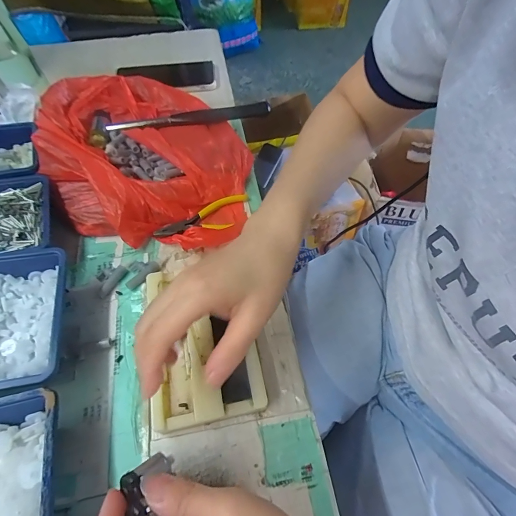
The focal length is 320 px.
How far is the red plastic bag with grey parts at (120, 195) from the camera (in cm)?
39.2
